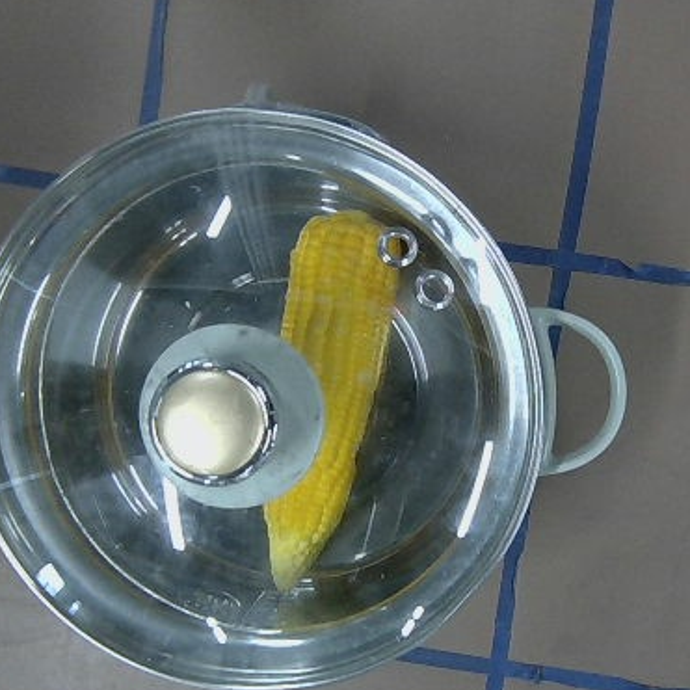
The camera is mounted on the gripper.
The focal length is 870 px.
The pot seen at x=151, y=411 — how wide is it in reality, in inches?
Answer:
9.5 inches, roughly.
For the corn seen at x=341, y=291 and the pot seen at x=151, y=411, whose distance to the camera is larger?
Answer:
I think the corn.
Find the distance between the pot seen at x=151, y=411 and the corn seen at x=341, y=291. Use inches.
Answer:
Straight line: 4.6 inches.
